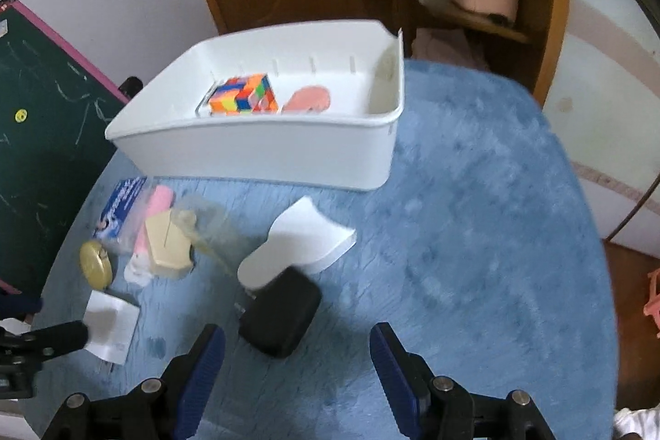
Reading the photo row by row from the bottom, which of the black charger near (281,319) or the coloured cube near (244,94) would you reach first?
The black charger.
If you set aside whichever of the black charger near (281,319) and the coloured cube near (244,94) is farther from the camera, is the black charger near (281,319) what remains?
Yes.
Suppose a lens blur is added that grows stronger with distance from the camera. Which of the coloured cube near (244,94) or the black charger near (281,319) would be less blurred?
The black charger.
